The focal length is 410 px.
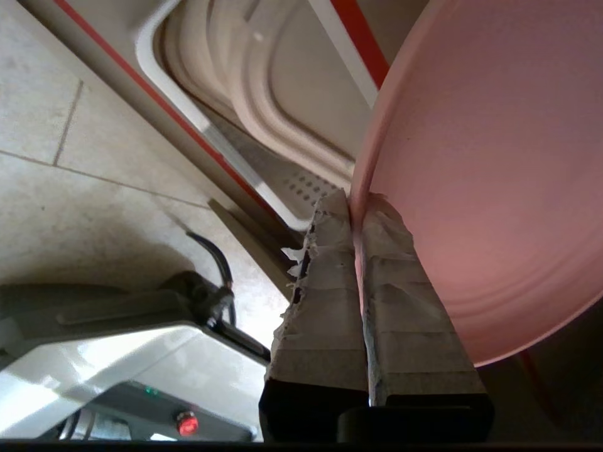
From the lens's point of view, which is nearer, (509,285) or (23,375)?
(509,285)

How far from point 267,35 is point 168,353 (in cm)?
38.4

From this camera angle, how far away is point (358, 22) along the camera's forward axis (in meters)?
0.156

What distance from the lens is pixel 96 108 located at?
0.566m

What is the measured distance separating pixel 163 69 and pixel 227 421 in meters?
0.482

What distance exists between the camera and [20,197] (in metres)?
0.566

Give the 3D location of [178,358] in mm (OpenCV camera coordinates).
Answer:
(-149, 161, 497)

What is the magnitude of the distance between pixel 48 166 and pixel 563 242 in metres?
0.607

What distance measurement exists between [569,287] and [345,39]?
0.169 m

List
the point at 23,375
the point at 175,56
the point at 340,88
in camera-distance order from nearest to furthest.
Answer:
the point at 340,88, the point at 175,56, the point at 23,375

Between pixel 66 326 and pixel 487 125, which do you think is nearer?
pixel 487 125

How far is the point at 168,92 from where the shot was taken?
0.337m

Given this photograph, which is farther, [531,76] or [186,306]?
[186,306]

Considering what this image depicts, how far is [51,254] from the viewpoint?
615 millimetres

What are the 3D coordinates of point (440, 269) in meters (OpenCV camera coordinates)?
(0.066, 0.021, 0.192)

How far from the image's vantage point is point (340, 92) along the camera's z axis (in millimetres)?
266

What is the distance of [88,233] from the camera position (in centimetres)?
63.0

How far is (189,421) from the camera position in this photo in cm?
54.5

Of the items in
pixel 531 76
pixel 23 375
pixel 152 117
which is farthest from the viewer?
pixel 152 117

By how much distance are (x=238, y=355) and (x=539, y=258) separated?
16.73 inches

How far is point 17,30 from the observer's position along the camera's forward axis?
493 millimetres

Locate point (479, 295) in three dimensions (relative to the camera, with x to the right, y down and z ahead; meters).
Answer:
(0.091, 0.035, 0.203)

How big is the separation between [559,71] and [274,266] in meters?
0.357
